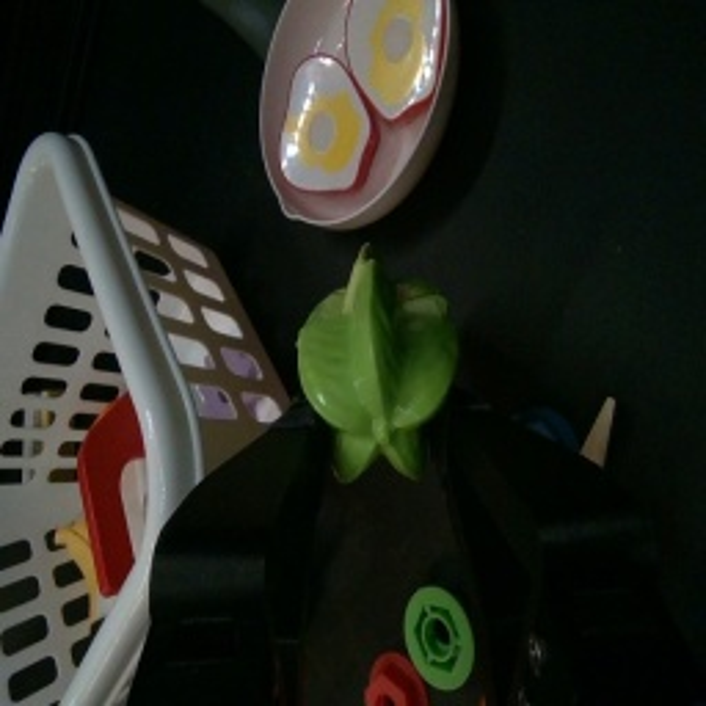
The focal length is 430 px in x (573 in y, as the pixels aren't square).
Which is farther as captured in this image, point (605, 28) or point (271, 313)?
point (271, 313)

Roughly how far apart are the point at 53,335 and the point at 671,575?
1.146 ft

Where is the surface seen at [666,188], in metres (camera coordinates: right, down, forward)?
(0.114, -0.044, 0.157)

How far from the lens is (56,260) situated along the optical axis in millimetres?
264

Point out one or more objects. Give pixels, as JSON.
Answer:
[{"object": "plate", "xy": [390, 166]}, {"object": "white basket", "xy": [97, 415]}, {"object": "starfruit", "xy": [376, 373]}]

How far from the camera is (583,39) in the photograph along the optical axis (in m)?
0.18

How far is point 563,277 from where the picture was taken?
17.4cm

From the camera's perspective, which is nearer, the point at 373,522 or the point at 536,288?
the point at 536,288

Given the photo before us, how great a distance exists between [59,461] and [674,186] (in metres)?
0.41

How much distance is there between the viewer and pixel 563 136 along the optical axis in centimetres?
17.8

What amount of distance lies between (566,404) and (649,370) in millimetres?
29

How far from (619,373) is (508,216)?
66mm

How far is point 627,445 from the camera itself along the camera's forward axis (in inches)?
6.20

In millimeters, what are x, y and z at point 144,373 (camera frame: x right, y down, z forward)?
(-73, 6, 149)

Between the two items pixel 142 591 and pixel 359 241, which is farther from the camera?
pixel 359 241

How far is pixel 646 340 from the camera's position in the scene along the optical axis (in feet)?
0.51

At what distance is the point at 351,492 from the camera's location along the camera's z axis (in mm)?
223

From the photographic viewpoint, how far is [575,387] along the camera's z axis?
0.554 ft
